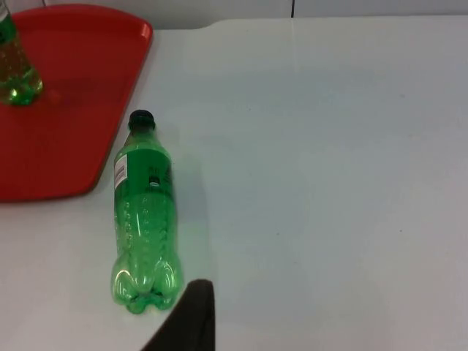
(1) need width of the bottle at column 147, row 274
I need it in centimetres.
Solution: 5.7 cm
